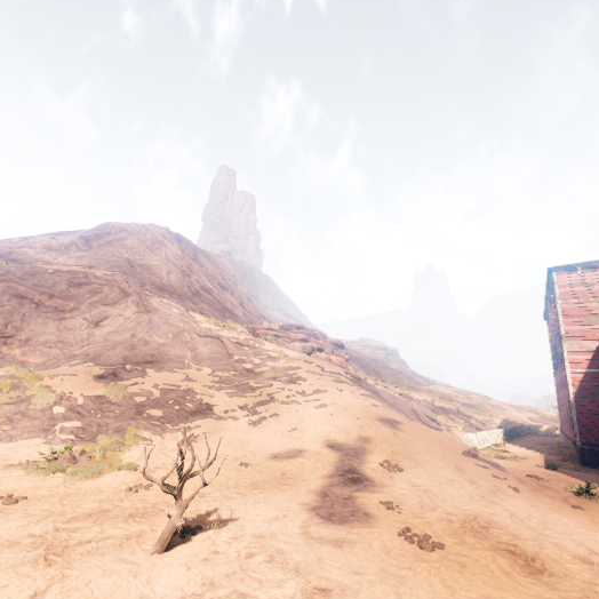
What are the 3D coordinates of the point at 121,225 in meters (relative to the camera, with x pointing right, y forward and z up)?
(-21.71, 42.71, 8.93)

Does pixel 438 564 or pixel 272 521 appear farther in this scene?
pixel 272 521

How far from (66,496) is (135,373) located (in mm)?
10988

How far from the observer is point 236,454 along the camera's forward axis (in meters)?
12.3

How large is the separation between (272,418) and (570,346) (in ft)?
59.8

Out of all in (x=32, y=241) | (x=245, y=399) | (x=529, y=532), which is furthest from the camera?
(x=32, y=241)

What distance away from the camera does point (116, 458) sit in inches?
464

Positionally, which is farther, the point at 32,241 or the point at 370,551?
the point at 32,241

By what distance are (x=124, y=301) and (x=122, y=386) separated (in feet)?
34.7

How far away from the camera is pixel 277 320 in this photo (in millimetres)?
67867

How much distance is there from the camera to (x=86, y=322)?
2268cm

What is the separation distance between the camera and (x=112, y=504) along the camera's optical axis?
8104 mm

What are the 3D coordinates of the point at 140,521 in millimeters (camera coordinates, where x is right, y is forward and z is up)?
(-3227, 7301, -4465)

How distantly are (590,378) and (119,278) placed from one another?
101 feet

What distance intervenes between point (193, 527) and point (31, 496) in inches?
162

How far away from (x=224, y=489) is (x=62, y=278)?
2178cm

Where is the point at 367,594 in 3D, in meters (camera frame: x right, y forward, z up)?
(0.94, 5.46, -4.21)

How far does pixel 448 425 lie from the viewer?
33.2 meters

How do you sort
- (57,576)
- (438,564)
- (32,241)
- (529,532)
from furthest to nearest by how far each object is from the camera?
(32,241) → (529,532) → (438,564) → (57,576)

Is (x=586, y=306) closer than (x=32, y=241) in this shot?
Yes

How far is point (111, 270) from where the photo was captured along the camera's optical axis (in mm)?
34062

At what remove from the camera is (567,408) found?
24.9m

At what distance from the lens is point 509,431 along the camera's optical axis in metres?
33.5
